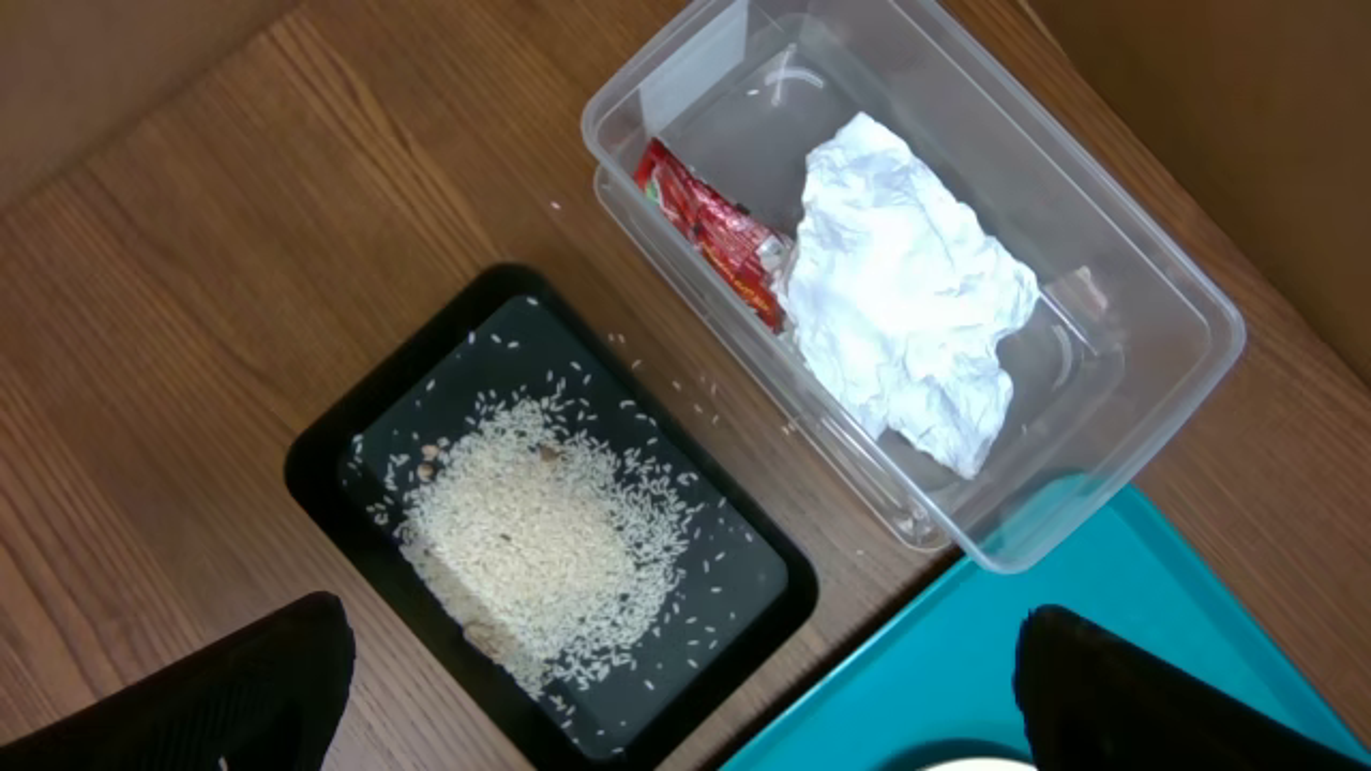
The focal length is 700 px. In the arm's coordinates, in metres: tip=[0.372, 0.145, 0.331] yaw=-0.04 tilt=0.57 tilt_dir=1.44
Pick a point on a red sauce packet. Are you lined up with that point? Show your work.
Red sauce packet: at (720, 232)
Spot straight below the gripper: (653, 504)
Offset right in the image ≈ 0.037 m
Offset up in the image ≈ 0.167 m
Image right, in the arm's axes = (cos(yaw), sin(yaw)) = (cos(-0.04), sin(-0.04)) = (0.999, -0.040)
Image up, in the arm's axes = (-sin(yaw), cos(yaw)) = (0.040, 0.999)
Move = offset right · image right + offset up · image up = 0.037 · (0.999, -0.040) + 0.167 · (0.040, 0.999) = (0.044, 0.165) m
Target = tip + move = (0.372, 0.145) + (0.044, 0.165) = (0.416, 0.310) m
Distance to move = √(0.044² + 0.165²) = 0.171 m
Lined up (within 0.02 m)? 0.171 ≥ 0.02, so no
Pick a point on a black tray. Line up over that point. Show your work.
Black tray: at (408, 407)
Spot straight below the gripper: (653, 504)
Offset right in the image ≈ -0.153 m
Offset up in the image ≈ 0.057 m
Image right, in the arm's axes = (cos(yaw), sin(yaw)) = (cos(-0.04), sin(-0.04)) = (0.999, -0.040)
Image up, in the arm's axes = (-sin(yaw), cos(yaw)) = (0.040, 0.999)
Move = offset right · image right + offset up · image up = -0.153 · (0.999, -0.040) + 0.057 · (0.040, 0.999) = (-0.151, 0.063) m
Target = tip + move = (0.372, 0.145) + (-0.151, 0.063) = (0.221, 0.208) m
Distance to move = √((-0.151)² + 0.063²) = 0.164 m
Lined up already (within 0.02 m)? 0.164 ≥ 0.02, so no
